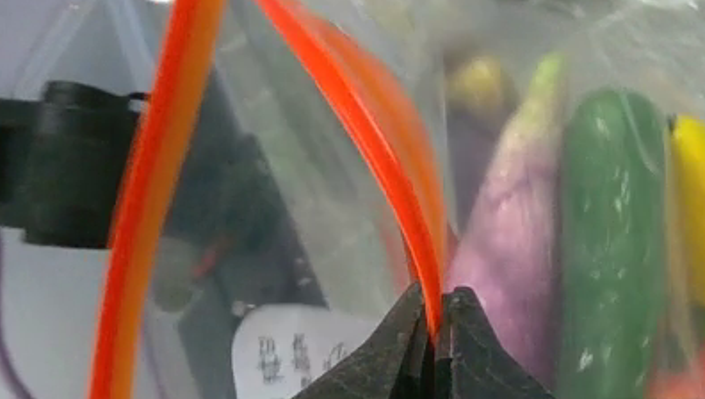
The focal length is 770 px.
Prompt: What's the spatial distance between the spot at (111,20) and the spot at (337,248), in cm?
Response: Roughly 34 centimetres

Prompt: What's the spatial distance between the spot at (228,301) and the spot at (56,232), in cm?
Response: Roughly 13 centimetres

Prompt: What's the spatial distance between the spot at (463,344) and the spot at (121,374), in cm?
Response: Roughly 9 centimetres

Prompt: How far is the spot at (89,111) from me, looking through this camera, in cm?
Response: Roughly 43 centimetres

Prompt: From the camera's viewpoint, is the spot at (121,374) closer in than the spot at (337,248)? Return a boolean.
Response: True

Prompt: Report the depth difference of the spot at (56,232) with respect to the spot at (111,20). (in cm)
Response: Roughly -26 centimetres

